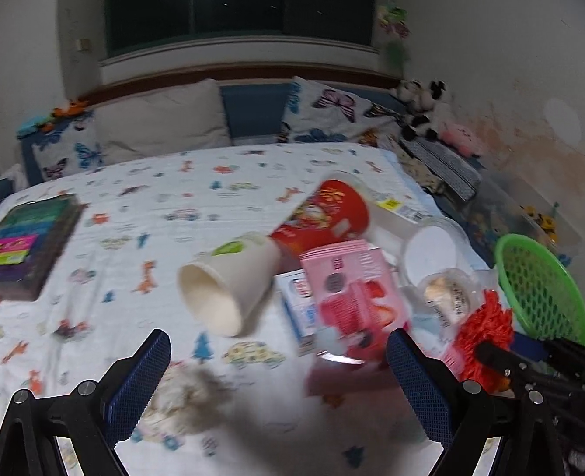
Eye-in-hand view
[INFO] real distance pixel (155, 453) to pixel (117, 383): 14.7 cm
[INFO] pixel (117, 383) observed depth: 6.2 cm
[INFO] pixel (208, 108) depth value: 102.5 cm
